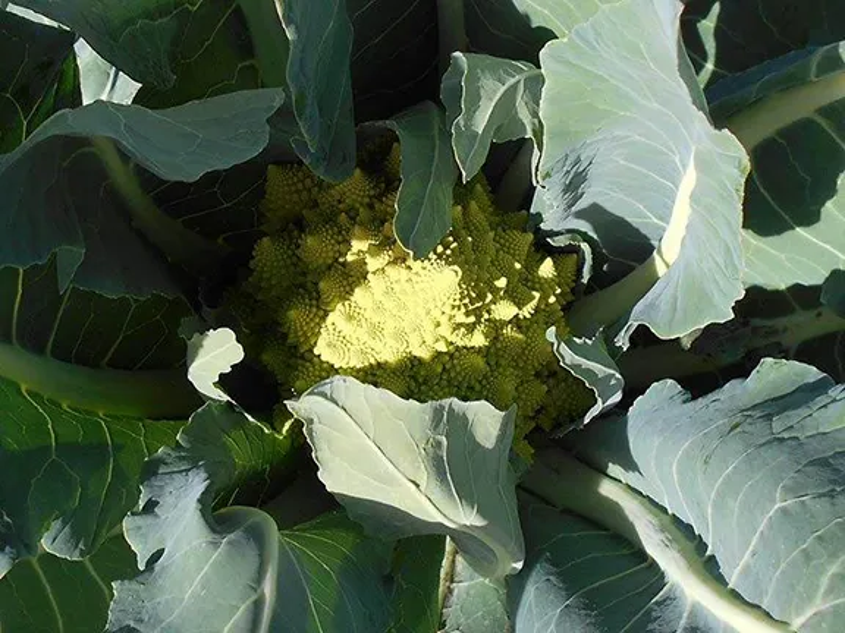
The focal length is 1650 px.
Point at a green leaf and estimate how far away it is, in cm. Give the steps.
Pixel: (417, 468)
Opposite edges: (294, 400), (520, 532)
Apparent size = sqrt((520 - 294)^2 + (532 - 400)^2) = 262 px
Actual size: about 11.1 cm
Depth = focal length * actual size / apparent size = 1650 * 11.1 / 262 = 69.9 cm
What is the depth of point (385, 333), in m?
0.779
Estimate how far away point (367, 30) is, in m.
0.813
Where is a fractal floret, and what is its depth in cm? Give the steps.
Pixel: (408, 296)
Opposite edges: (255, 246), (590, 396)
Apparent size = sqrt((590 - 255)^2 + (396 - 246)^2) = 367 px
Actual size: about 17.6 cm
Depth = focal length * actual size / apparent size = 1650 * 17.6 / 367 = 79.1 cm
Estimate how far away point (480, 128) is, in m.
0.724
